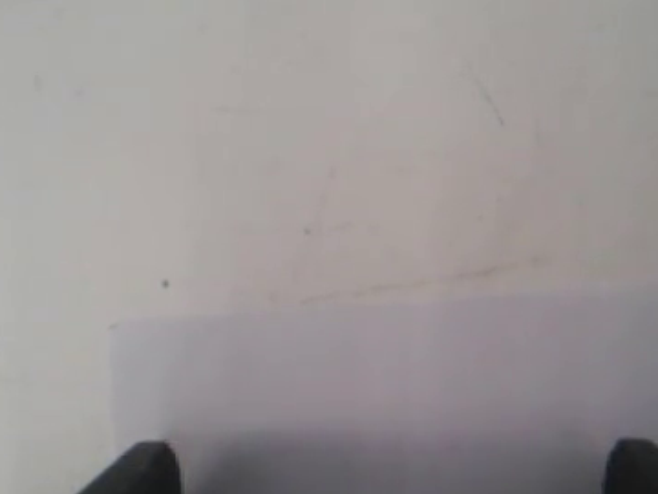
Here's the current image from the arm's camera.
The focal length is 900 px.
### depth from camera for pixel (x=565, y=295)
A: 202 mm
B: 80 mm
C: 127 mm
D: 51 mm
C: 127 mm

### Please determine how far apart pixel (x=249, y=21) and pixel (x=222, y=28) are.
4 mm

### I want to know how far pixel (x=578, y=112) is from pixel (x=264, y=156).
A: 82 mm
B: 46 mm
B: 46 mm

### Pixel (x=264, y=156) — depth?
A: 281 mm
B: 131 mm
B: 131 mm

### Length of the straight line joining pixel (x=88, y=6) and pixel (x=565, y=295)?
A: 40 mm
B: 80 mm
B: 80 mm

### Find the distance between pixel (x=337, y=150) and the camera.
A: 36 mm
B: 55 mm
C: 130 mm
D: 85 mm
C: 130 mm

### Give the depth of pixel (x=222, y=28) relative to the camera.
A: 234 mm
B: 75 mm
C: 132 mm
C: 132 mm

